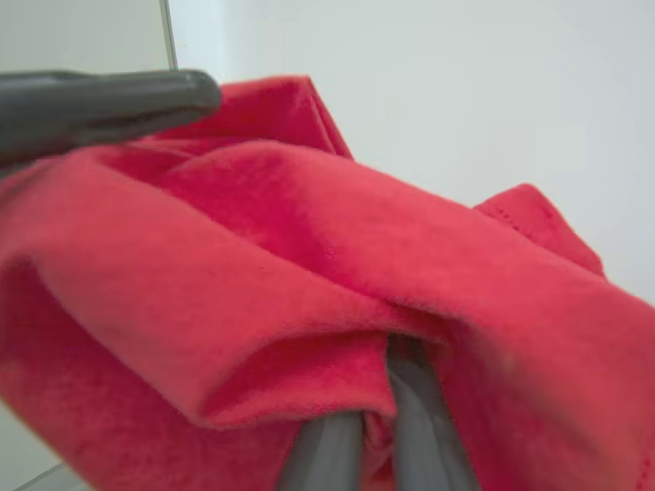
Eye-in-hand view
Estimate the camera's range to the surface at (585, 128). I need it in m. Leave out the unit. 0.471
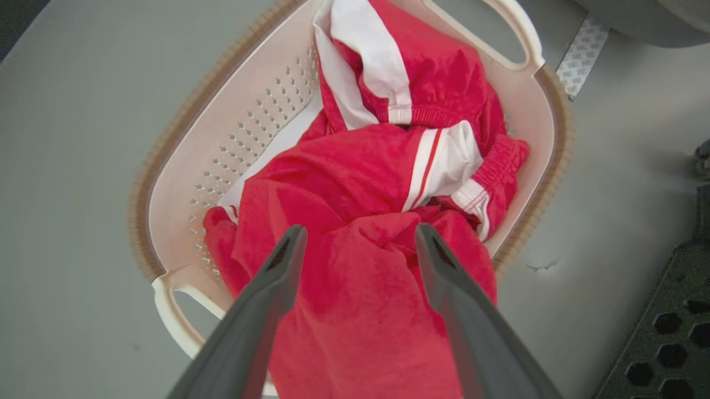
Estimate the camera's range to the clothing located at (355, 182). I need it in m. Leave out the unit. 0.205
